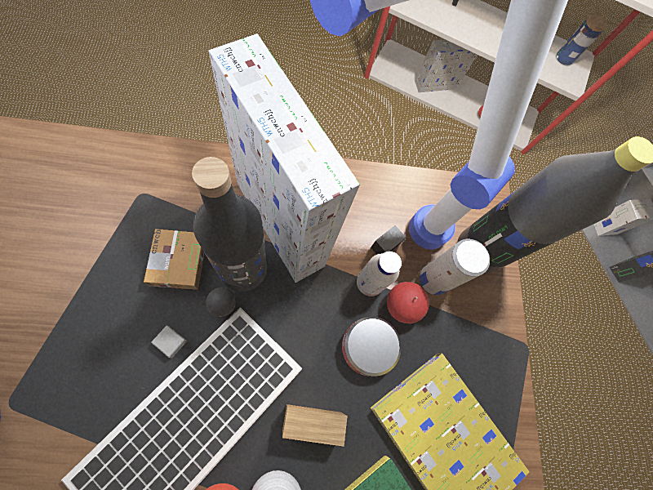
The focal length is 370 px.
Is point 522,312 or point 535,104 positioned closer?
point 522,312

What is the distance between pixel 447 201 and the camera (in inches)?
20.99

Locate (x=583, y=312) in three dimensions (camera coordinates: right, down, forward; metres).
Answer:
(0.923, 0.242, 1.336)

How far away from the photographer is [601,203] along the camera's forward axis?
0.407 meters

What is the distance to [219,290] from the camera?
1.775 feet

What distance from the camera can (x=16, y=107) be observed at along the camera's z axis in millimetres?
1328

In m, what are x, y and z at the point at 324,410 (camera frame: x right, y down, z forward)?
(-0.003, 0.236, 0.531)

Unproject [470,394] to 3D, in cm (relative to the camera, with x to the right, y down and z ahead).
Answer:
(21.4, 22.2, 55.1)

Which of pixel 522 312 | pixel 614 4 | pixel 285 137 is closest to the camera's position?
pixel 285 137

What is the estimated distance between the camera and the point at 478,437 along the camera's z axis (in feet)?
1.748

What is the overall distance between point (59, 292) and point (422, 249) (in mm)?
572

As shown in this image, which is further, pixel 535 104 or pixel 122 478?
pixel 535 104

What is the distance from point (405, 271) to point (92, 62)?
4.934 feet

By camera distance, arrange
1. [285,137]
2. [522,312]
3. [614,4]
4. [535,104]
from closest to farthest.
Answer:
[285,137]
[522,312]
[535,104]
[614,4]

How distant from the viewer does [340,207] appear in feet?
1.226

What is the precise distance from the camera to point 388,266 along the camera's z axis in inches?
19.68

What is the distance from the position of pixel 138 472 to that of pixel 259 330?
230 millimetres

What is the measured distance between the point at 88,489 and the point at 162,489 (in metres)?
0.089

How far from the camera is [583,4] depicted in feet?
6.213

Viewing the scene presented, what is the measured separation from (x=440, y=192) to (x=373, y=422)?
0.409 metres

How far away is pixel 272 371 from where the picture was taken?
1.749 feet

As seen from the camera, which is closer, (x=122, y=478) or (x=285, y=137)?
(x=285, y=137)

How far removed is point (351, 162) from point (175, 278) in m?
0.361
